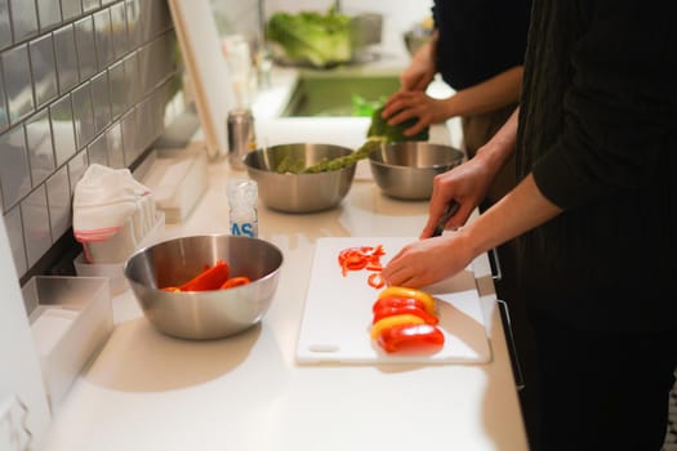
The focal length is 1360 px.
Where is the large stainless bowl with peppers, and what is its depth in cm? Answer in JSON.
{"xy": [205, 284], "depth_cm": 191.3}
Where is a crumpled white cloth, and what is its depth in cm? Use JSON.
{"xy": [111, 213], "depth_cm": 202.1}
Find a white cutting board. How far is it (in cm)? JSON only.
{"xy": [353, 312], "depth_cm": 194.6}
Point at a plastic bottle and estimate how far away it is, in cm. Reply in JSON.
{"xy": [243, 208], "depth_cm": 215.6}
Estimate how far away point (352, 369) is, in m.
1.819
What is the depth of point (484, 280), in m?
2.081
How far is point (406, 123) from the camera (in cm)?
268.8
